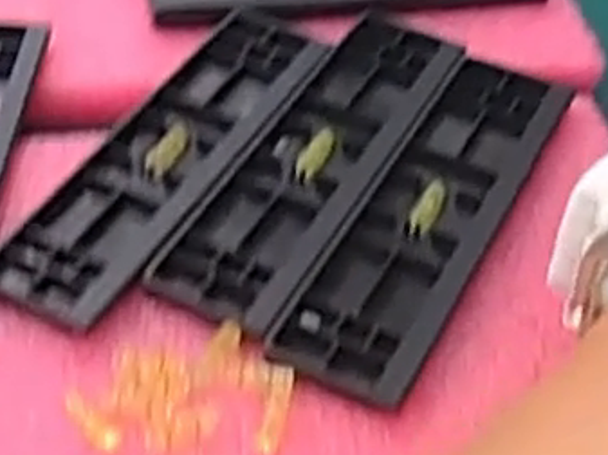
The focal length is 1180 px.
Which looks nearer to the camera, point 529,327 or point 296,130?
point 529,327

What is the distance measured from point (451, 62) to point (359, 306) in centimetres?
12.4

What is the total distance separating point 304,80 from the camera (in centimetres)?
42.0

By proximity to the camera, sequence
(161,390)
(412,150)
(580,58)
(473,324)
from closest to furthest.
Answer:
(161,390)
(473,324)
(412,150)
(580,58)

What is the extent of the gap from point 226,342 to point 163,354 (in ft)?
0.061

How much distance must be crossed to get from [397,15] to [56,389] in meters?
0.212

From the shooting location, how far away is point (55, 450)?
310 mm

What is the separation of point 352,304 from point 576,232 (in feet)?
0.316

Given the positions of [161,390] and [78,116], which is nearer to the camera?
[161,390]

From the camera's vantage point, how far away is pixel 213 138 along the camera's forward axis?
1.307ft

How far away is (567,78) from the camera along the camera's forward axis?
1.441ft

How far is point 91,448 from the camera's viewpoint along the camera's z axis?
1.019ft

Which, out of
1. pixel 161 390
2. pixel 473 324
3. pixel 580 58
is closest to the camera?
pixel 161 390

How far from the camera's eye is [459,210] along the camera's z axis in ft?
1.246

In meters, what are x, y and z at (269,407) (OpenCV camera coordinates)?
(-0.009, 0.048, 0.319)

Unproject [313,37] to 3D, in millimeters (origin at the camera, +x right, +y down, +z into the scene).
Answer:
(3, -71, 442)

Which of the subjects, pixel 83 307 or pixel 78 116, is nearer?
pixel 83 307

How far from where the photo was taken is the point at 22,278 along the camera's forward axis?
0.347 meters

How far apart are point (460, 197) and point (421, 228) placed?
0.063 feet

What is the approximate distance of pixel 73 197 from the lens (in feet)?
1.225

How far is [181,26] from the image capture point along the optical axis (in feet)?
1.465

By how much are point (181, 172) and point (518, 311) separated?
0.381 ft

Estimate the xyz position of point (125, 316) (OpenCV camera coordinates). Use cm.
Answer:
(-5.2, 2.6, 34.1)
